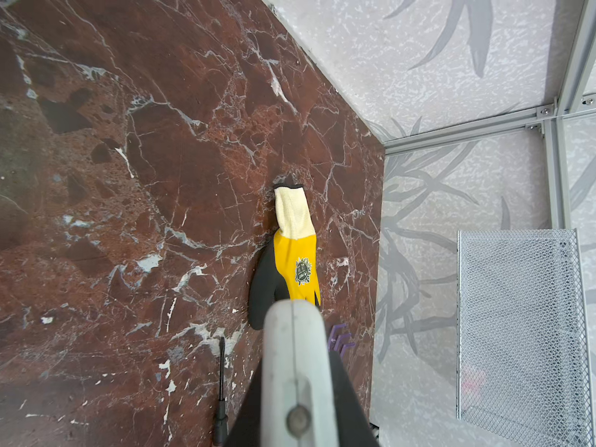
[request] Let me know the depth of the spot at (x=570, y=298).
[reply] I'd estimate 44.2 cm.
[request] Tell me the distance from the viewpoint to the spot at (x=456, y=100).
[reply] Around 56.6 cm.
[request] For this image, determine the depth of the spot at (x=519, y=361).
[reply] About 48.2 cm from the camera.
